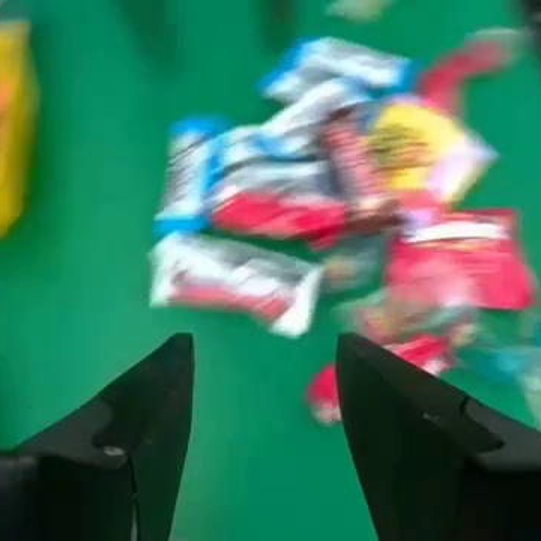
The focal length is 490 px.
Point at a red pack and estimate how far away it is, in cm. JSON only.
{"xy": [468, 241], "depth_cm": 30.4}
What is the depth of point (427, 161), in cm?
32.4
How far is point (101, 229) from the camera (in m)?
0.345
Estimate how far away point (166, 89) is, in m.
0.394
